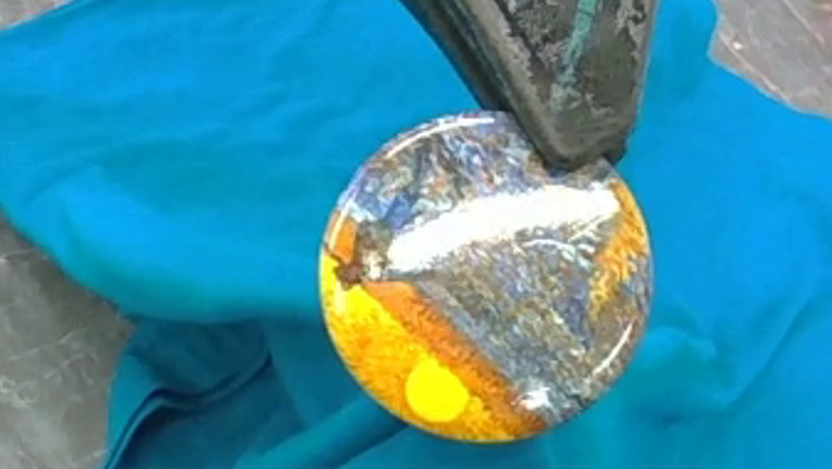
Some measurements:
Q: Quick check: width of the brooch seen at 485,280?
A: 4.3 cm
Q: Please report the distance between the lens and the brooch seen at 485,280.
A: 13.4 cm
